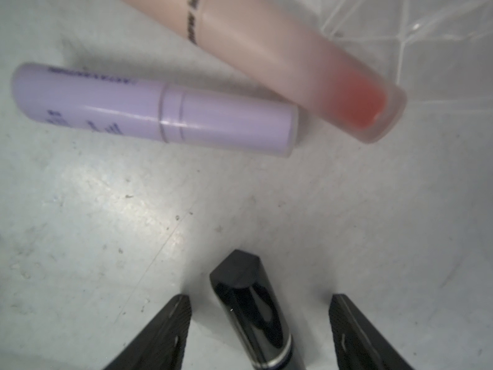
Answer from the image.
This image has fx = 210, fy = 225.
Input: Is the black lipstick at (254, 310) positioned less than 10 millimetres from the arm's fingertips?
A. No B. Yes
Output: A
